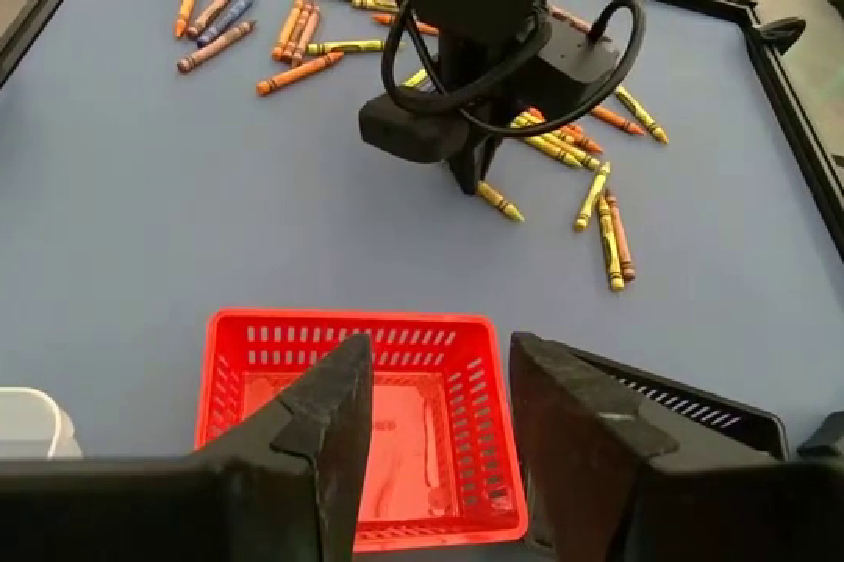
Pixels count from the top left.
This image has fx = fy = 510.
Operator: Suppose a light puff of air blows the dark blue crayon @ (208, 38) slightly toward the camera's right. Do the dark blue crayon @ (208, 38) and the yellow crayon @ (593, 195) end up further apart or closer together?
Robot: Closer together
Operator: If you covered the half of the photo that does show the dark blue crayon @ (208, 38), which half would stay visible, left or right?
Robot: Right
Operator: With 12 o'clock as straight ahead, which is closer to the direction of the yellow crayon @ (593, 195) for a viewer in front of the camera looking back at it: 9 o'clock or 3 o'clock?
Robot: 9 o'clock
